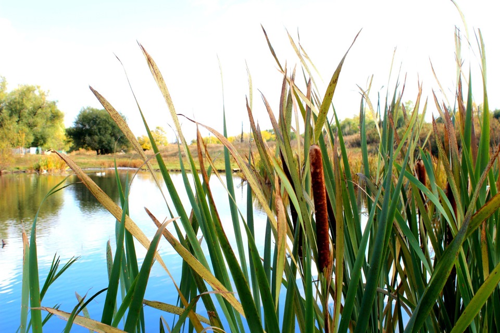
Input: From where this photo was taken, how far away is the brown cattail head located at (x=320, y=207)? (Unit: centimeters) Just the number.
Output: 64.3
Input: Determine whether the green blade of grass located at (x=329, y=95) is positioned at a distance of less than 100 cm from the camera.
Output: Yes.
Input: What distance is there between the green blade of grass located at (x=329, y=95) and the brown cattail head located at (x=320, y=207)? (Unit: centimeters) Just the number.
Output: 15.5
